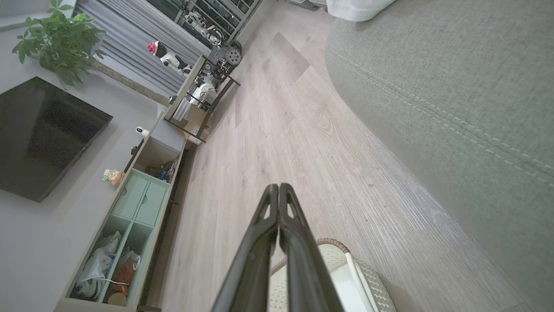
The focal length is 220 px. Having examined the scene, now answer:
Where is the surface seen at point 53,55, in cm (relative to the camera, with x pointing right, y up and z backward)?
(-280.6, 126.1, -265.4)

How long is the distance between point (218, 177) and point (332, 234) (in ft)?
3.70

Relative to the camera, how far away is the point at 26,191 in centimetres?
157.7

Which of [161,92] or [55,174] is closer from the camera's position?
[55,174]

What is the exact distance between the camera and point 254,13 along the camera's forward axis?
3.48 m

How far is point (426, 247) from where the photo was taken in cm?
44.4

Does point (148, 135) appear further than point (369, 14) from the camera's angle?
Yes

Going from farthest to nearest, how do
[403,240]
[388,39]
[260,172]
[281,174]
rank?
[260,172]
[281,174]
[403,240]
[388,39]

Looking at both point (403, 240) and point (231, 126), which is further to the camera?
point (231, 126)

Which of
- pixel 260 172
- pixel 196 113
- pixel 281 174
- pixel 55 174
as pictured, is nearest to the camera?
pixel 281 174

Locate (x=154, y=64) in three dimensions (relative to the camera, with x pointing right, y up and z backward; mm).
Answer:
(-1984, 1473, -3545)

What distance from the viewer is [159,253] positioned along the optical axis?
6.176 feet

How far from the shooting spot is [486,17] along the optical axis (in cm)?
16.8

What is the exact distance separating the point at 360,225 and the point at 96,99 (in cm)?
334.1

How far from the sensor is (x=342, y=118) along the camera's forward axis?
2.737ft

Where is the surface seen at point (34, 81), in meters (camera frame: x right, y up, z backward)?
(-2.660, 0.813, -2.313)

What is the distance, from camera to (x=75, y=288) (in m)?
1.23

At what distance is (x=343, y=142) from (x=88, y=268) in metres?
1.62

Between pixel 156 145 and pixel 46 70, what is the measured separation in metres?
1.88

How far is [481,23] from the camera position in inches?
6.68

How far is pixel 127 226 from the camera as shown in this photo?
1520 mm

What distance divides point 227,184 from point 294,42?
1188mm

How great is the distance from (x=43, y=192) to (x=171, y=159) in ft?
3.30
